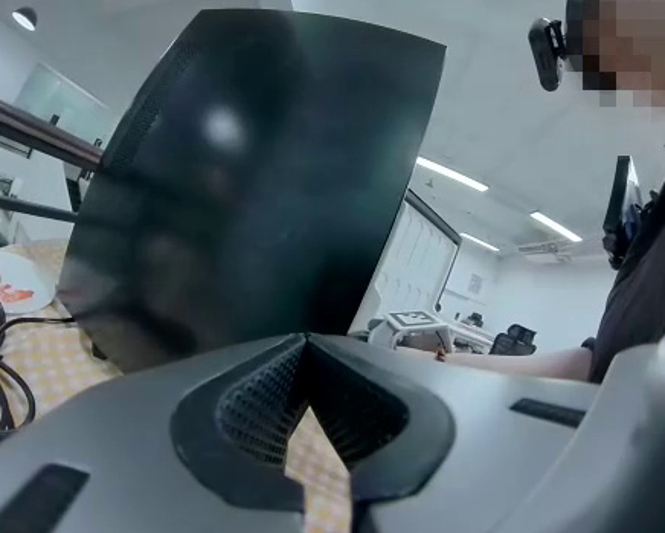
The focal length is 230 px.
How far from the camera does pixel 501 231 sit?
5.853 m

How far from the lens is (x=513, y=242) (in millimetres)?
5584

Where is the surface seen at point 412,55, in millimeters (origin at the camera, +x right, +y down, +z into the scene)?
(89, -204, 168)

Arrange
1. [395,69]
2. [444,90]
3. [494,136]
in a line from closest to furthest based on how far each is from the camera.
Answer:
[395,69] < [444,90] < [494,136]

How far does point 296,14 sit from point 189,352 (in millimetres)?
380

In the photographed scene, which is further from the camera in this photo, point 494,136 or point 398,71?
point 494,136

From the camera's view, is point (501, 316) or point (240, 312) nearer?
point (240, 312)

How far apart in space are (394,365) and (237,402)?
0.056 metres

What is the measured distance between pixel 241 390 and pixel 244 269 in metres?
0.123

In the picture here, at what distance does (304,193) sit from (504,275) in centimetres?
680.8

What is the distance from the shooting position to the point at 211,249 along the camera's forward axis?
7.08 inches

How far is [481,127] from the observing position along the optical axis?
2896 millimetres

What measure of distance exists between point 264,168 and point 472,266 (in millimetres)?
6381

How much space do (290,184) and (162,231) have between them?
0.431 feet

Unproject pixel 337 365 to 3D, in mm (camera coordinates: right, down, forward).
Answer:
(3, 40, 93)

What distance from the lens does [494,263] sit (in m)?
5.434

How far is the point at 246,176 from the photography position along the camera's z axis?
177 millimetres

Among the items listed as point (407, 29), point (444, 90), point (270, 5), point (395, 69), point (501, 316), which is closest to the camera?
point (395, 69)

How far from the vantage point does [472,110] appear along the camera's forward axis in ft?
8.720

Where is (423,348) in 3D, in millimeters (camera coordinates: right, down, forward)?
(110, 102, 277)

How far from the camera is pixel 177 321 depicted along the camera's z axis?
183 mm

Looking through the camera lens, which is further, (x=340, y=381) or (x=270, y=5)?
(x=270, y=5)

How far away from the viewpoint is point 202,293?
18.1 centimetres
